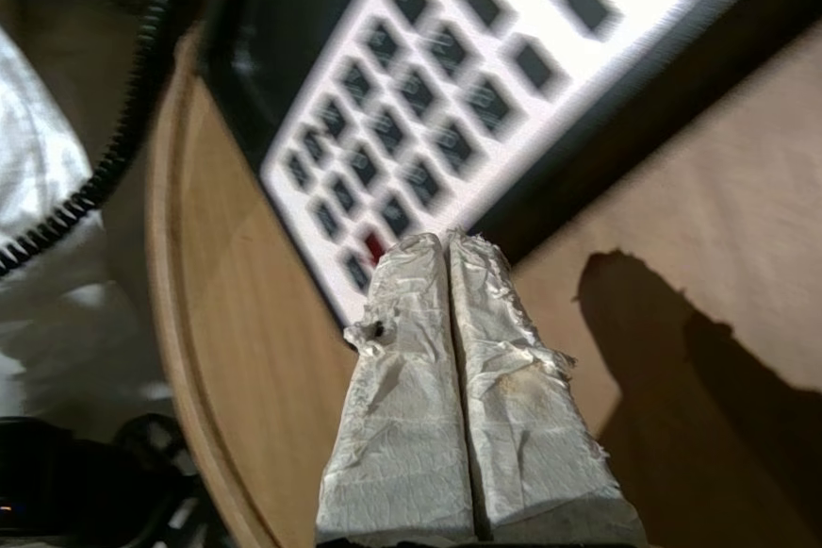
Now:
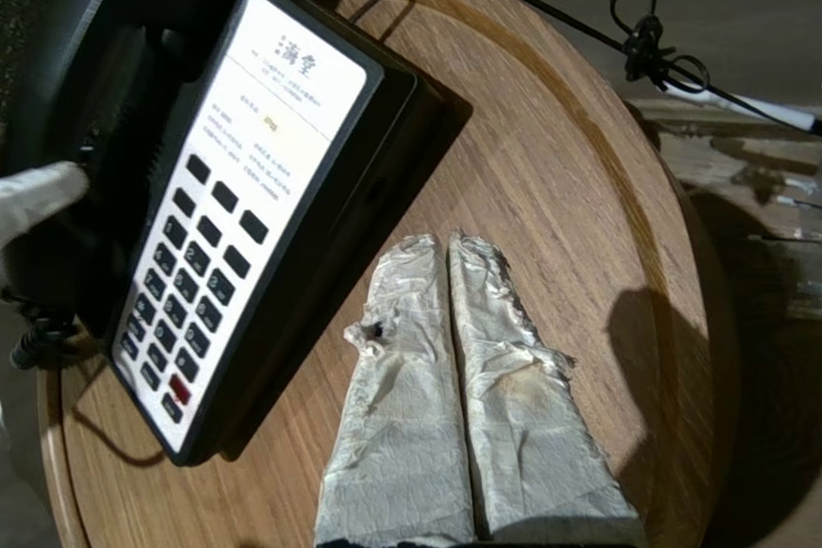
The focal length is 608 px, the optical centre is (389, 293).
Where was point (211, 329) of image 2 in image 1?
[455, 172]
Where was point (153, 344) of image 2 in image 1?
[341, 176]
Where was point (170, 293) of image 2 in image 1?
[383, 102]
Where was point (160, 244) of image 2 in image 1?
[379, 19]
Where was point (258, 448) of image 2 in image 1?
hidden
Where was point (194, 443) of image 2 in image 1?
hidden
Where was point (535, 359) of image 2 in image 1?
on the gripper
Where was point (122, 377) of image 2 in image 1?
[274, 204]
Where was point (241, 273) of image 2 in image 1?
[541, 86]
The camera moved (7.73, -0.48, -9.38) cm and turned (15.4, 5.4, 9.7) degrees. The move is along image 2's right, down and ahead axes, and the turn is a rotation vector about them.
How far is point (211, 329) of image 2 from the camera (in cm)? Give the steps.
Match in image 1: (455, 172)
Lens distortion: small
With the camera's turn undone = (455, 172) rotated by (-15.4, -5.4, -9.7) degrees = (390, 332)
Disparity in x = 390 - 211 = 179 px
Pixels from centre = 390 - 389 = 1 px
Depth = (focal length * move right - pixels from centre * move ahead) / disparity = (608 * 7.73 - 1 * (-9.38)) / 179 = (4699.84 - (-9.38)) / 179 = 4709.22 / 179 = 26.3 cm
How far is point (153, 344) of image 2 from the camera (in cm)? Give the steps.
Match in image 1: (341, 176)
Lens distortion: small
With the camera's turn undone = (341, 176) rotated by (-15.4, -5.4, -9.7) degrees = (278, 354)
Disparity in x = 278 - 153 = 125 px
Pixels from centre = 278 - 389 = -111 px
Depth = (focal length * move right - pixels from centre * move ahead) / disparity = (608 * 7.73 - (-111) * (-9.38)) / 125 = (4699.84 - 1041.18) / 125 = 3658.66 / 125 = 29.3 cm
